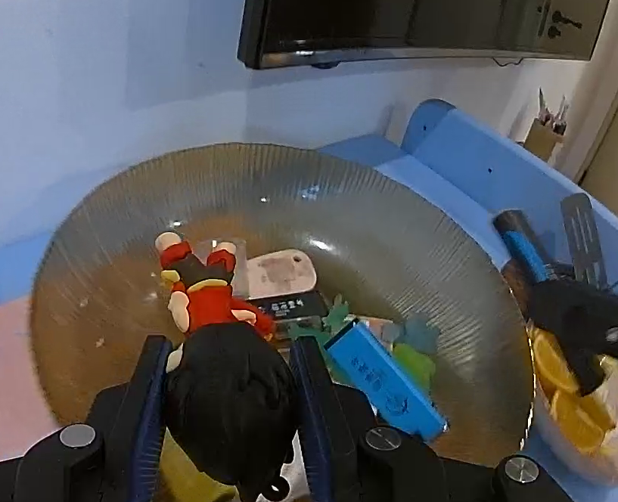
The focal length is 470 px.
(1) Please tell me the depth of point (509, 422) as seen from the camera. In meters, please. No need to be exact.
Solution: 0.21 metres
(2) Point (503, 20) and point (229, 151): which of them is farther from the lens?
Solution: point (503, 20)
(3) What distance separates point (216, 448) from the camera? In meters, please. No need to be exact.
Solution: 0.09 metres
(4) Has point (181, 230) got more than 0.57 metres of space between it and the camera? Write 1 for yes and 0 for no.
Solution: 0
(5) Distance of point (318, 421) from the lens? In meters, please. No need to be exact.
Solution: 0.08 metres
(6) What distance separates point (216, 448) from point (318, 421)? In meters, please. No need to be exact.
Solution: 0.02 metres
